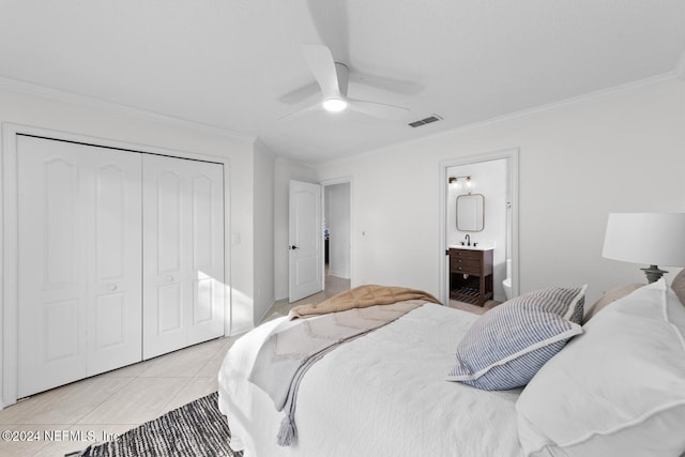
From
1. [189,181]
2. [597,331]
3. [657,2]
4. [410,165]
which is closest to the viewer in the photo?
[597,331]

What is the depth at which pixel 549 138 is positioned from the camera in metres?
2.56

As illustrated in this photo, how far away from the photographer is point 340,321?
68.6 inches

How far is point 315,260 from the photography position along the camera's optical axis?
4965mm

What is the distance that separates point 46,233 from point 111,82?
130 cm

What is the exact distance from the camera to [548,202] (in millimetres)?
2578

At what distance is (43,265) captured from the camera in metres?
2.19

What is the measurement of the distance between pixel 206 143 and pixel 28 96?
1293mm

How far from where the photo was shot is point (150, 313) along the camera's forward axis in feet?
8.92

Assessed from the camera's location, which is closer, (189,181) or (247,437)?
(247,437)

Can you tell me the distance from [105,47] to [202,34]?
2.15 feet

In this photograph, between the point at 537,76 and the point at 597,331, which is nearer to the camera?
the point at 597,331

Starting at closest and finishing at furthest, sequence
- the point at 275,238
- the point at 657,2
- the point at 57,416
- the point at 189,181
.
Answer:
the point at 657,2 → the point at 57,416 → the point at 189,181 → the point at 275,238

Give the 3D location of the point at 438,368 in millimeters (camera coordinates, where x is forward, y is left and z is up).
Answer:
(1185, -408, -598)

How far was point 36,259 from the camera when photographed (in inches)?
85.4

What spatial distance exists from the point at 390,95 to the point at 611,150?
186cm

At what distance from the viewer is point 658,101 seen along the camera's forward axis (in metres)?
2.08

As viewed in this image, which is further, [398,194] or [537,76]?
[398,194]

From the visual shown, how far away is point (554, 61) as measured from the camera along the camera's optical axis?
1.84 m

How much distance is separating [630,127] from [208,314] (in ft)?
13.9

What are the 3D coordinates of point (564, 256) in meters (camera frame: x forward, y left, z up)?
(2.50, -2.00, -0.25)

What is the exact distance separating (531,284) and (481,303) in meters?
1.61

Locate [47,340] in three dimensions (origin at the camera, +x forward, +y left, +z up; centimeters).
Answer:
(222, 235, -90)
